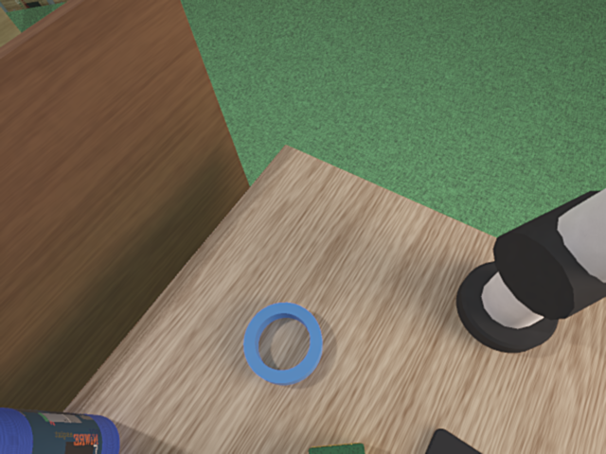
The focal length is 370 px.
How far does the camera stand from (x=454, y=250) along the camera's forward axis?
56.5 cm

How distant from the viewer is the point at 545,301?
342 millimetres

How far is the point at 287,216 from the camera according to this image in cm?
62.3

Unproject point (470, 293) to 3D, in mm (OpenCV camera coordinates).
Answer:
(225, 90, 495)

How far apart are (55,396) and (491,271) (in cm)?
82.2

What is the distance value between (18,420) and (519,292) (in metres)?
0.501

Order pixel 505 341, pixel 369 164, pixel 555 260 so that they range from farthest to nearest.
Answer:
pixel 369 164 → pixel 505 341 → pixel 555 260

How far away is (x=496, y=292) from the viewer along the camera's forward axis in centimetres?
44.5

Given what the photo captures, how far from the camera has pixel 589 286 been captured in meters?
0.309

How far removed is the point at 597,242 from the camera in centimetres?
28.2

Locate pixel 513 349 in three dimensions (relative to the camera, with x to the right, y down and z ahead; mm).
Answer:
(266, 155, 463)

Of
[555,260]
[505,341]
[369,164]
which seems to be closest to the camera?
[555,260]

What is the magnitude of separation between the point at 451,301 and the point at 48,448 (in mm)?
503

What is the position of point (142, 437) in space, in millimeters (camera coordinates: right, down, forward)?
(-209, 274, 478)

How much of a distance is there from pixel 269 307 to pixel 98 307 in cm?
40.0

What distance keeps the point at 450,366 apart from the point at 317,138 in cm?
154.3

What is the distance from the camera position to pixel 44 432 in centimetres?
36.2

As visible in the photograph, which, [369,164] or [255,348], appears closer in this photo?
[255,348]

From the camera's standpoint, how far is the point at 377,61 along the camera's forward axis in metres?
2.130

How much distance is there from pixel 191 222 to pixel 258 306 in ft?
1.230

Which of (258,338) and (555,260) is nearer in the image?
(555,260)

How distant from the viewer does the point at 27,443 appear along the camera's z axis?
0.339 meters
